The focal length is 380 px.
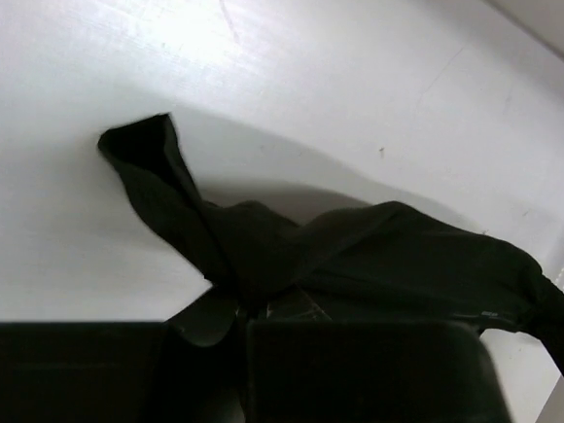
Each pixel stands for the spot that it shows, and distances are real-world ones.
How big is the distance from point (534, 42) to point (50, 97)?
479mm

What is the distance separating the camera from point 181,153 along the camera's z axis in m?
0.298

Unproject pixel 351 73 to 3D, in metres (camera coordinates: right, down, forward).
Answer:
(0.063, -0.124, 0.341)

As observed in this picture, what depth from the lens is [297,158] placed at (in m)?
0.342

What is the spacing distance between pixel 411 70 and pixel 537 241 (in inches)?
13.66

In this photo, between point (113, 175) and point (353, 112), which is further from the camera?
point (353, 112)

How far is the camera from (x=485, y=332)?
0.553 meters

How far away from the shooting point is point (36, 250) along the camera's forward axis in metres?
0.275

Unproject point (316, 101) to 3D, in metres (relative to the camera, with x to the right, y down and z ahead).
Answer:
(0.031, -0.097, 0.335)

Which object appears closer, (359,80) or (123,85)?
(123,85)

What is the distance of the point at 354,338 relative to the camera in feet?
0.106

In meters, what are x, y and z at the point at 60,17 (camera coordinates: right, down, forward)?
(-0.145, -0.127, 0.245)

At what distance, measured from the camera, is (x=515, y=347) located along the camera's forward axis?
1.978ft

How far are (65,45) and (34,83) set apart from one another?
33mm

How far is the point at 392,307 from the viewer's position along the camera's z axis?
348mm

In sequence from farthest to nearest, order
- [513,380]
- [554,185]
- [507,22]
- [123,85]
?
[513,380], [554,185], [507,22], [123,85]

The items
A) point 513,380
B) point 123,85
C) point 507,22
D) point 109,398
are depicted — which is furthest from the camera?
point 513,380

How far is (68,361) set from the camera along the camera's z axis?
1.22 inches

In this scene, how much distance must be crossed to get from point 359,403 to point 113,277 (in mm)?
312

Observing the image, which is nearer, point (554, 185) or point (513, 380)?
point (554, 185)

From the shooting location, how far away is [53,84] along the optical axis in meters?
0.254

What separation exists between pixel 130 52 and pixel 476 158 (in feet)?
1.238

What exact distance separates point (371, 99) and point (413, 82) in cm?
5.1
